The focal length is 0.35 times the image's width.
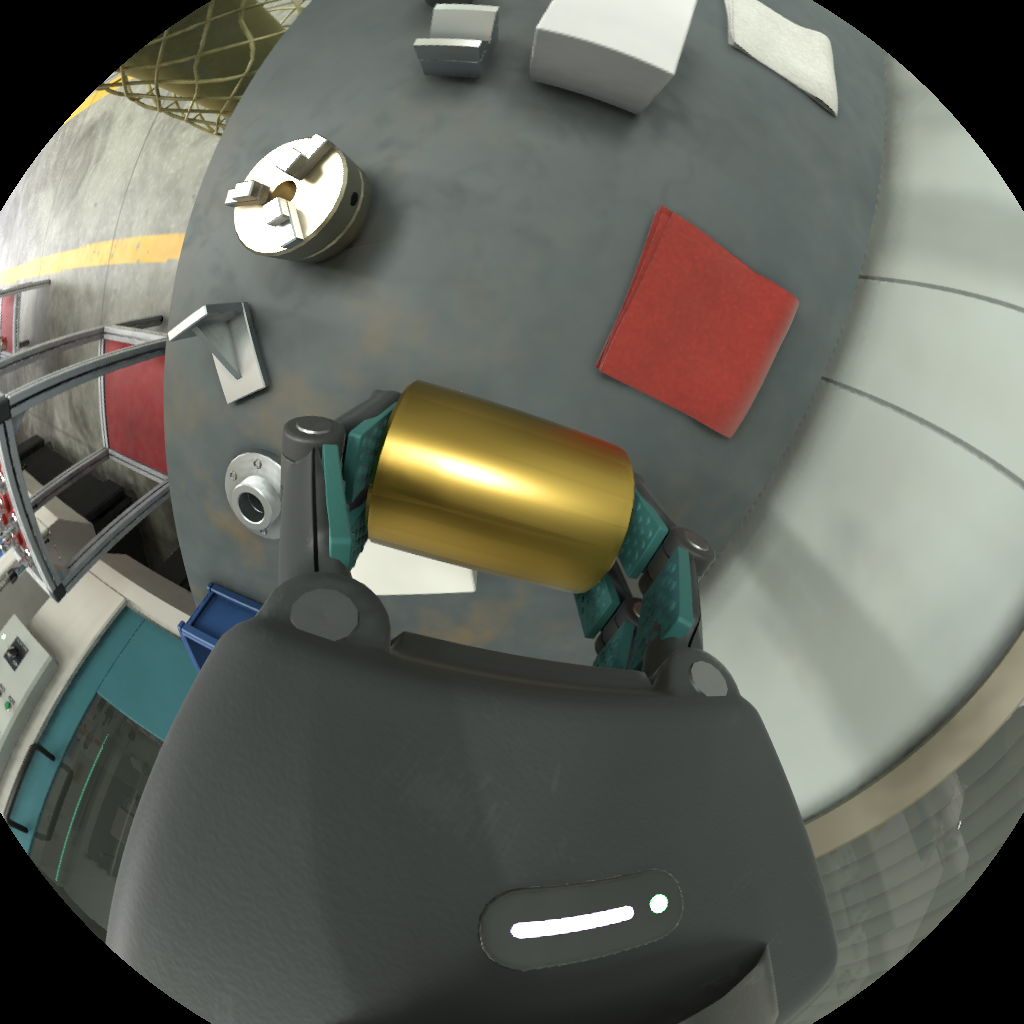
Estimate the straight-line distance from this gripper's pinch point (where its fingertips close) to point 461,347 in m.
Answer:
0.136

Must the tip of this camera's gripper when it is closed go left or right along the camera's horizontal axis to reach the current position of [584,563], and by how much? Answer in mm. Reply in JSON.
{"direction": "right", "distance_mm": 29}

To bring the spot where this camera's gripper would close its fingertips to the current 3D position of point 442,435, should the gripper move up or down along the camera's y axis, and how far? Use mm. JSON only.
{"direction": "up", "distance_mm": 18}

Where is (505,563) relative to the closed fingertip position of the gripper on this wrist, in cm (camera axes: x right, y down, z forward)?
(0.4, 2.0, -1.7)

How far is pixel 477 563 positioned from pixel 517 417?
0.049 m

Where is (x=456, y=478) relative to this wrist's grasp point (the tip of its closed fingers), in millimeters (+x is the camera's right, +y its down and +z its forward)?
(-9, -5, -31)

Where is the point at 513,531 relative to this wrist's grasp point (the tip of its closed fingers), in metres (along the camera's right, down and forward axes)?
(0.007, 0.009, -0.025)

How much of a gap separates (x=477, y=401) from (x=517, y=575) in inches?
2.31

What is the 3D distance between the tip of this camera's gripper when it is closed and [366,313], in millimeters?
170

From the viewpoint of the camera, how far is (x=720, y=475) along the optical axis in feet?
0.874

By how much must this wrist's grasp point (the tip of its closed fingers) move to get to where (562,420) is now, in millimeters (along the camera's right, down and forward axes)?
(41, -60, 113)

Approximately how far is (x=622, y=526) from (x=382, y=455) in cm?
7.4

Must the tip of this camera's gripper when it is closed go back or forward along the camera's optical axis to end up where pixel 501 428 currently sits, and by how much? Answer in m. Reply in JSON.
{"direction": "back", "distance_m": 0.024}

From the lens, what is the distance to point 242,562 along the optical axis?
297 millimetres

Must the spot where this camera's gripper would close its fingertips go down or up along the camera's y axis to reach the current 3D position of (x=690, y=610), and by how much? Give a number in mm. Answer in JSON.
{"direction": "down", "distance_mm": 24}

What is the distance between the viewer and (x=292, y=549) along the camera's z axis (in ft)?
0.161

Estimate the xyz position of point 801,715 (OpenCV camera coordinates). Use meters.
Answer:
(0.238, 0.167, 0.191)

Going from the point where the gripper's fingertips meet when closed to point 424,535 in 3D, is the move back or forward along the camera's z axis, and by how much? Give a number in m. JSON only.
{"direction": "back", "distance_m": 0.025}

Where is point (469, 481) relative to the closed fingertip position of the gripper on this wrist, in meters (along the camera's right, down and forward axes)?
(-0.005, -0.005, -0.031)

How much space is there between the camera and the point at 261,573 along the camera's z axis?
0.304 metres
